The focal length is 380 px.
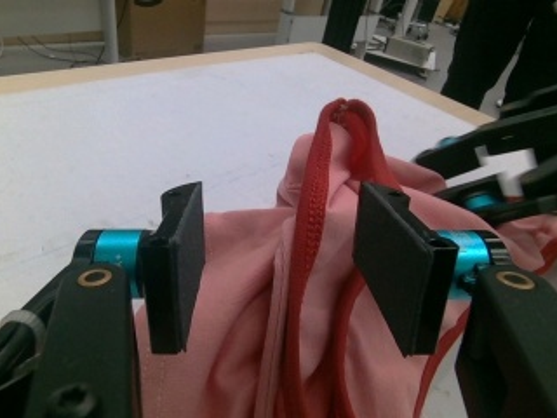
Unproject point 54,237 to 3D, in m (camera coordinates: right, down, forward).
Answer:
(-0.126, 0.016, 0.203)

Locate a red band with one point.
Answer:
[314, 201]

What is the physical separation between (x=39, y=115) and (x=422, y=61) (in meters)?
3.066

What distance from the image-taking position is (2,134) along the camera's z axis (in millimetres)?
267

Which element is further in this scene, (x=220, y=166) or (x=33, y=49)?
(x=33, y=49)

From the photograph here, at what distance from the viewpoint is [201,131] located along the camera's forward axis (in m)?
0.326

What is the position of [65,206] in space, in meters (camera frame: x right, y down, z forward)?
(-0.132, -0.002, 0.223)

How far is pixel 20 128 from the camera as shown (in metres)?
0.278

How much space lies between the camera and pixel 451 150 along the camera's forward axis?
25.4 cm

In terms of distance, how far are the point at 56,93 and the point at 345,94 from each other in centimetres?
31.3

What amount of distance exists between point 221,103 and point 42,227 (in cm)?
22.0

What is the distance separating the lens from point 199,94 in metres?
0.384

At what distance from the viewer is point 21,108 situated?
0.300m

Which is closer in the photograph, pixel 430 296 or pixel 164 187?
pixel 430 296

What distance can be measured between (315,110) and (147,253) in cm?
35.7

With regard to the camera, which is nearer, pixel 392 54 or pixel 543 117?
pixel 543 117

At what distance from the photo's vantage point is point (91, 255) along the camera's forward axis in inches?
3.03

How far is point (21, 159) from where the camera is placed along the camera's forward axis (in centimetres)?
24.9
